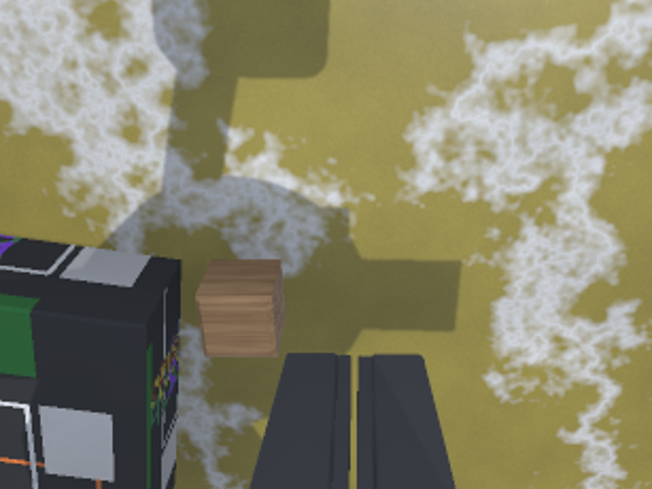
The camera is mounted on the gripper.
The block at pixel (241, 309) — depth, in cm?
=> 16.0
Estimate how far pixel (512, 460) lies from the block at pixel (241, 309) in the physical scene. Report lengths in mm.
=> 116
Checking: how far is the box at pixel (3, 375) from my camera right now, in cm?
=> 16.3
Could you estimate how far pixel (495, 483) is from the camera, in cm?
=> 21.9
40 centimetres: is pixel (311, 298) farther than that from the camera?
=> no
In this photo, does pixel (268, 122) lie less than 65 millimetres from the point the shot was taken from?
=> no
